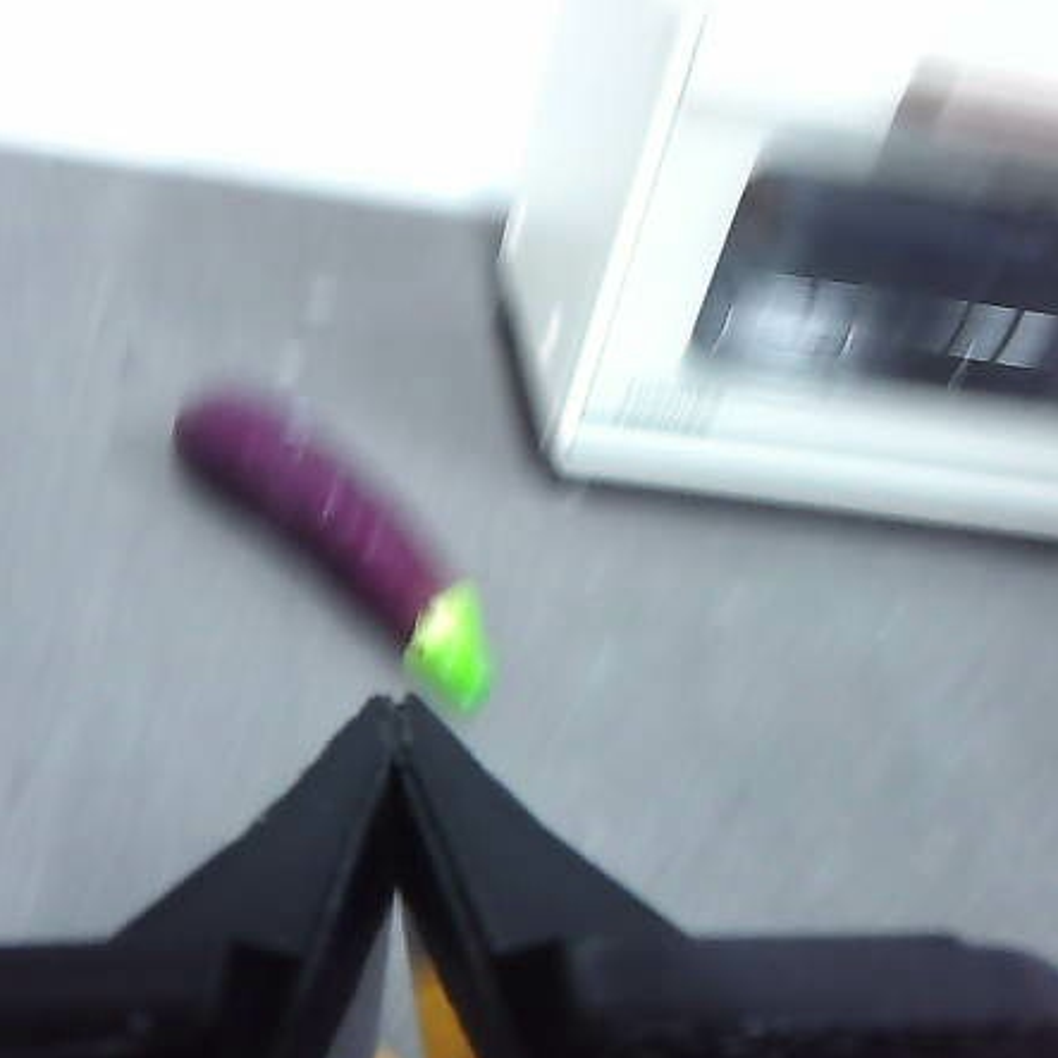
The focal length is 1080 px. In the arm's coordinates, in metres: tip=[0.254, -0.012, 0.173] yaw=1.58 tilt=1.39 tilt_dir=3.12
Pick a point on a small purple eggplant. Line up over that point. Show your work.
Small purple eggplant: at (321, 514)
Going straight down, the gripper lands: below the image
Offset right in the image ~ -0.007 m
Offset up in the image ~ 0.233 m
Image right, in the arm's axes = (cos(yaw), sin(yaw)) = (cos(1.58), sin(1.58)) = (-0.009, 1.000)
Image up, in the arm's axes = (-sin(yaw), cos(yaw)) = (-1.000, -0.009)
Move = offset right * image right + offset up * image up = -0.007 * (-0.009, 1.000) + 0.233 * (-1.000, -0.009) = (-0.233, -0.009) m
Goal = tip + move = (0.254, -0.012) + (-0.233, -0.009) = (0.021, -0.021) m
Distance to move = sqrt((-0.233)**2 + (-0.009)**2) = 0.233 m
Lined up before the move (within 0.02 m)? 0.233 >= 0.02, so no
